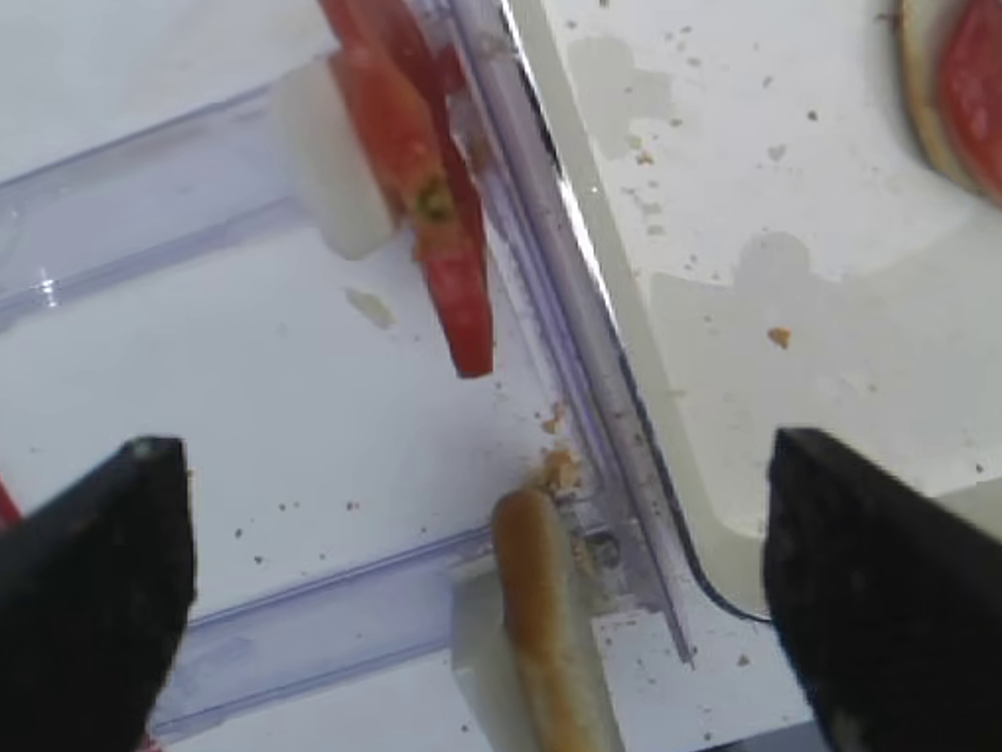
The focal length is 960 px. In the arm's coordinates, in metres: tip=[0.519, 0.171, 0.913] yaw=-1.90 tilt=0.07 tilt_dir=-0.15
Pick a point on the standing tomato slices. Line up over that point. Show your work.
Standing tomato slices: at (411, 147)
Spot straight below the gripper: (479, 294)
Gap right in the picture ≈ -0.013 m
Gap up in the picture ≈ 0.031 m
Picture right, in the arm's axes = (cos(yaw), sin(yaw)) = (cos(-1.90), sin(-1.90)) = (-0.323, -0.946)
Picture up, in the arm's axes = (-sin(yaw), cos(yaw)) = (0.946, -0.323)
Move = gap right · picture right + gap up · picture up = -0.013 · (-0.323, -0.946) + 0.031 · (0.946, -0.323) = (0.034, 0.002) m
New position = tip + move = (0.519, 0.171) + (0.034, 0.002) = (0.553, 0.173) m
Length of the move = √(0.034² + 0.002²) = 0.034 m
Lined up before moving (within 0.02 m)? 0.034 ≥ 0.02, so no
